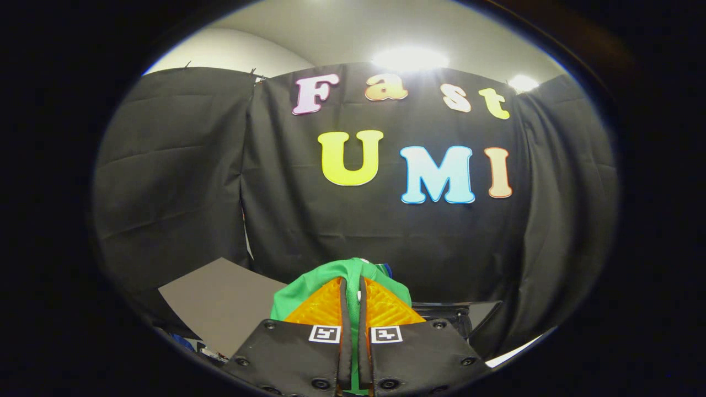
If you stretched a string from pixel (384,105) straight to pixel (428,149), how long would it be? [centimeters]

35.5

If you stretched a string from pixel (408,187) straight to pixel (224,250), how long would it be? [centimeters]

105.6

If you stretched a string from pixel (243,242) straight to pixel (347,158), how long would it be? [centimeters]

81.5

